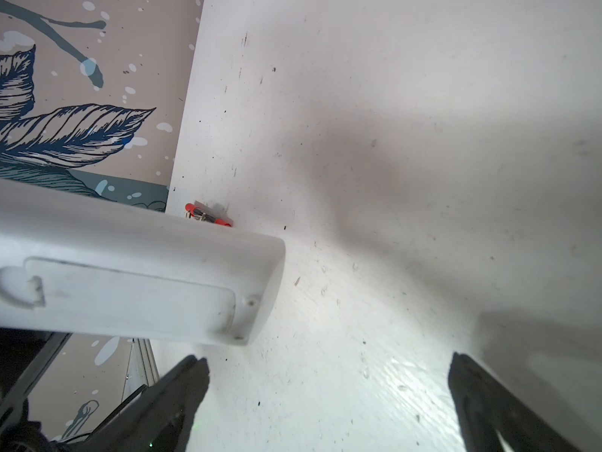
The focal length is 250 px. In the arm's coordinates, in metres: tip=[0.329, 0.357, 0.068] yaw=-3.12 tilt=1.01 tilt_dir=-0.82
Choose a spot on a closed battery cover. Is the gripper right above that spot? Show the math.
Closed battery cover: pixel (123, 289)
Going straight down, the gripper lands at: (398, 344)
Gap right in the picture ≈ -0.027 m
Gap up in the picture ≈ 0.028 m
Picture right, in the arm's axes = (cos(yaw), sin(yaw)) = (cos(-3.12), sin(-3.12)) = (-1.000, -0.022)
Picture up, in the arm's axes = (-sin(yaw), cos(yaw)) = (0.022, -1.000)
Move = gap right × picture right + gap up × picture up = -0.027 × (-1.000, -0.022) + 0.028 × (0.022, -1.000) = (0.028, -0.027) m
New position = tip + move = (0.329, 0.357) + (0.028, -0.027) = (0.357, 0.330) m
Length of the move = √(0.028² + (-0.027)²) = 0.039 m
Lined up (within 0.02 m)? 0.039 ≥ 0.02, so no
